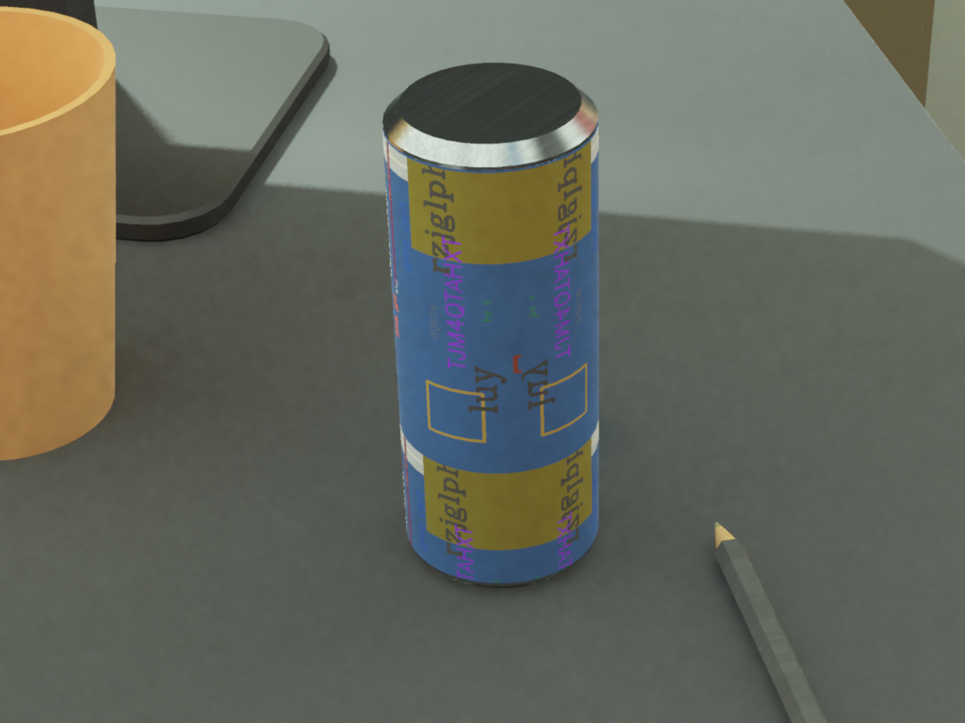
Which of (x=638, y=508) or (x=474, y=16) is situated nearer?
(x=638, y=508)

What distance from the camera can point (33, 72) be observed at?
2.135ft

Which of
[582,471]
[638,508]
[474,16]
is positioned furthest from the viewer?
[474,16]

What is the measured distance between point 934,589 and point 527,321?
0.137m

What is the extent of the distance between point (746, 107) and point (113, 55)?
292 millimetres

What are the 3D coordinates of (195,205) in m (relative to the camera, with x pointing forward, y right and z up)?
(0.752, -0.099, 0.054)

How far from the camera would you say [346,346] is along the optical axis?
69.1cm

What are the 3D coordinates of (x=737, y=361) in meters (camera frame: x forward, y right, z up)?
(0.677, 0.079, 0.000)

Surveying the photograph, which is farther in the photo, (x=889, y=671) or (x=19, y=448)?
(x=19, y=448)

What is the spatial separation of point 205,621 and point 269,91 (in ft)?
0.987

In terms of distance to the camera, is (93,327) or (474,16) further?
(474,16)

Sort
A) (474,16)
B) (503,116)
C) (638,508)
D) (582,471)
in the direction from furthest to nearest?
(474,16) > (638,508) > (582,471) > (503,116)

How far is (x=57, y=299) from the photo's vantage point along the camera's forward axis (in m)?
0.618

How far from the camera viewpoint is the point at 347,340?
0.694 m

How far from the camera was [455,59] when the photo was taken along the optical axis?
2.846 ft

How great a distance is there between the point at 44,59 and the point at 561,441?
0.205 meters

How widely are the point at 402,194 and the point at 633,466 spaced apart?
14.0cm

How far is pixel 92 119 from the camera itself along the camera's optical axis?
1.963ft

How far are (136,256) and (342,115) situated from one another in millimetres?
122

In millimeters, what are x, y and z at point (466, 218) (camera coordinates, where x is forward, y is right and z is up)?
(521, -4, 34)

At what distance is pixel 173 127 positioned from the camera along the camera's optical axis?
2.632 feet

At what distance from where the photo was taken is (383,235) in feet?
2.461

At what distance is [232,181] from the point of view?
30.19 inches
